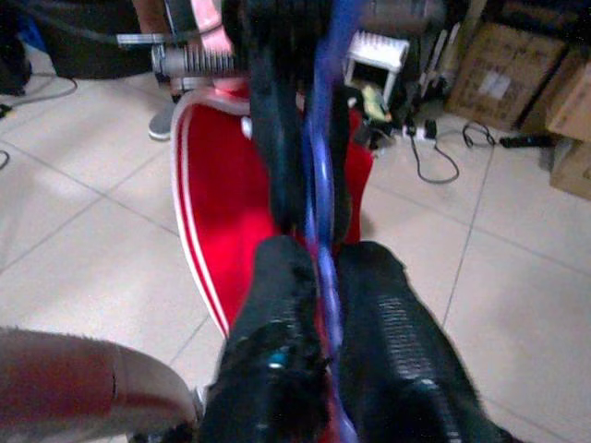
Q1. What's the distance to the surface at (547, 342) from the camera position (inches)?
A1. From the lens, the surface at (547, 342) is about 36.8 inches away.

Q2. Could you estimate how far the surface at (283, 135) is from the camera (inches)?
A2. Relative to the camera, the surface at (283, 135) sits at a depth of 4.8 inches.

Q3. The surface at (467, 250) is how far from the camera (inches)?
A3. Along the camera's viewing axis, the surface at (467, 250) is 43.2 inches out.

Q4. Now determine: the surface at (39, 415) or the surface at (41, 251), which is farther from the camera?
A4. Measured from the camera, the farther of the surface at (39, 415) and the surface at (41, 251) is the surface at (41, 251).

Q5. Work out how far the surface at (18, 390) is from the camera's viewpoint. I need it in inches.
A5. Looking through the camera, the surface at (18, 390) is about 9.9 inches away.

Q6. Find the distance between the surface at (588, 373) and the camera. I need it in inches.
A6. The surface at (588, 373) lies at roughly 35.5 inches from the camera.

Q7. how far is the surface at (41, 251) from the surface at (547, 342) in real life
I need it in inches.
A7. The vector from the surface at (547, 342) to the surface at (41, 251) has a length of 53.9 inches.

